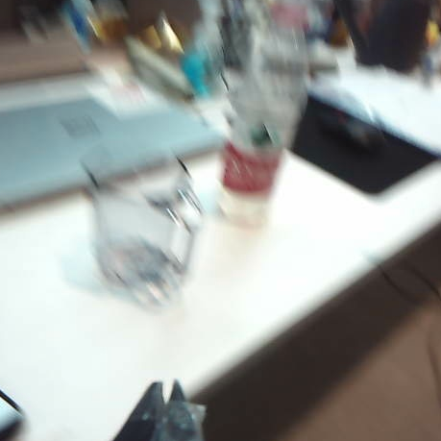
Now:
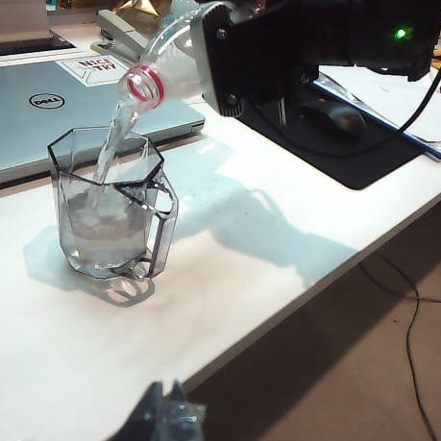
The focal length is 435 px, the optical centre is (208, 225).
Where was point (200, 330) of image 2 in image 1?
[227, 337]
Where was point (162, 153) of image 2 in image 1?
[188, 169]
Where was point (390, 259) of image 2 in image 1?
[416, 272]
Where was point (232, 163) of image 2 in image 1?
hidden
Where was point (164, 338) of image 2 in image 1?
[194, 344]
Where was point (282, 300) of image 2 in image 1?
[306, 308]
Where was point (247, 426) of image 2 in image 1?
[273, 440]
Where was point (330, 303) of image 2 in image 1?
[355, 316]
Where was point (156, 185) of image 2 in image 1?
[185, 199]
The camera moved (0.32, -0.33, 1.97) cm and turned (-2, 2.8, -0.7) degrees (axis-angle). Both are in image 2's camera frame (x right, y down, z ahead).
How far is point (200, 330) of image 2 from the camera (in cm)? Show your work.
In image 1: (227, 337)
Lens distortion: small
With the camera's turn undone = (227, 337) rotated by (2, -2.8, 0.7) degrees = (204, 321)
Parallax in y = 321 − 330 = -9 px, too small to triangulate
Depth ≈ 33.7 cm
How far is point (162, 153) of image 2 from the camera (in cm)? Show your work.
In image 1: (188, 169)
Lens distortion: small
With the camera's turn undone = (188, 169) rotated by (2, -2.8, 0.7) degrees = (167, 153)
Parallax in x = 167 − 162 = 5 px, too small to triangulate
Depth ≈ 52.3 cm
